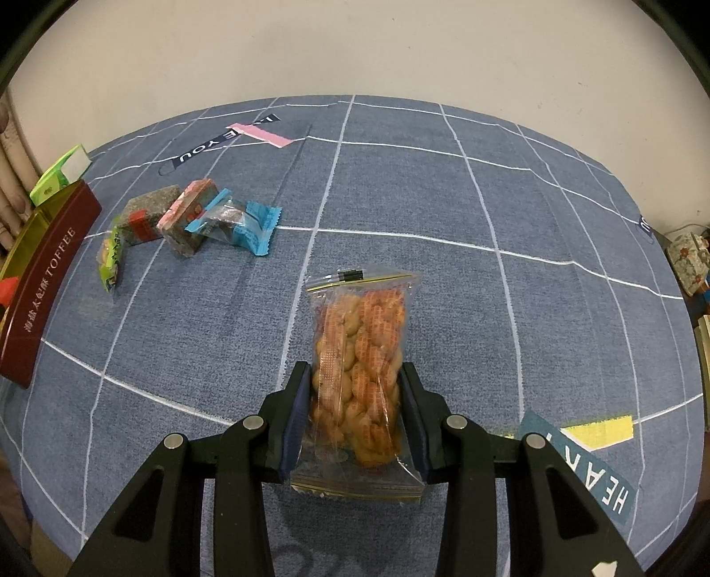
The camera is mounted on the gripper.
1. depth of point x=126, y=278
Approximately 0.159 m.
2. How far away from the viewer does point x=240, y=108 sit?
Estimated at 0.318 m.
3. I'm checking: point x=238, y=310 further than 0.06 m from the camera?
yep
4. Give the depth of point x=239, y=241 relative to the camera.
The depth is 0.162 m.
